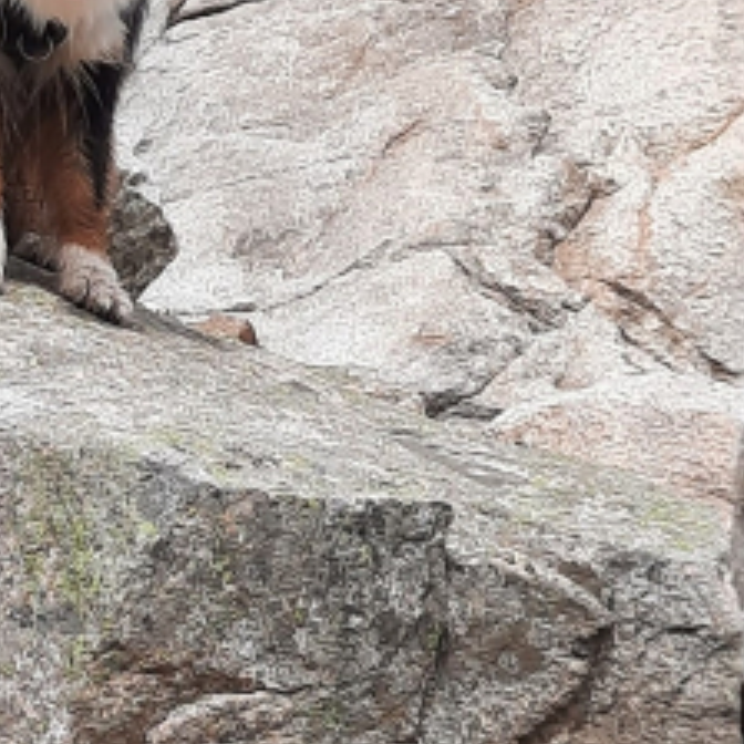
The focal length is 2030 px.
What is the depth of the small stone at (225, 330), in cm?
588.9
